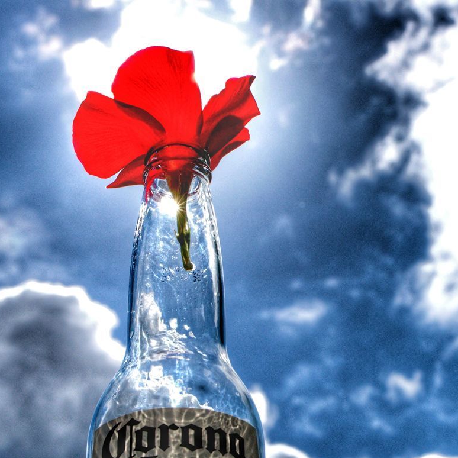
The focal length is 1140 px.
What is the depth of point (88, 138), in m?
0.427
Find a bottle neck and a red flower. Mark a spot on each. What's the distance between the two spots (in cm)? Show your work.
Bottle neck: pixel (165, 273), depth ≈ 41.8 cm
Red flower: pixel (158, 115), depth ≈ 41.8 cm
Difference across the image ≈ 5.8 cm
Depth difference = 41.8 - 41.8 = 0.0 cm
Total distance = sqrt(difference across the image^2 + depth difference^2) = sqrt(5.8^2 + 0.0^2) = 5.8 cm
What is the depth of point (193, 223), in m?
0.424
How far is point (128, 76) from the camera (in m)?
0.411
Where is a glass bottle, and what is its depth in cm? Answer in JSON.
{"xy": [176, 362], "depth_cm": 41.0}
